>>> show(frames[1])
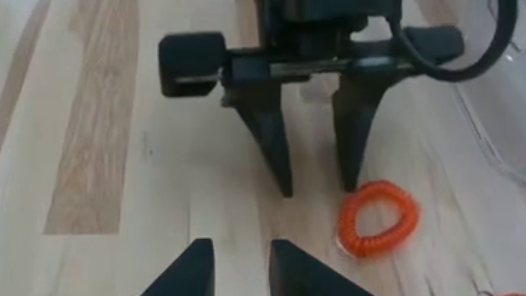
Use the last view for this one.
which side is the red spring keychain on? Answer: right
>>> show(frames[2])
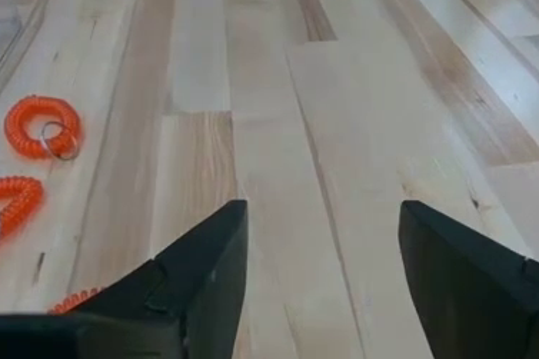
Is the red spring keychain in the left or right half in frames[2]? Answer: left
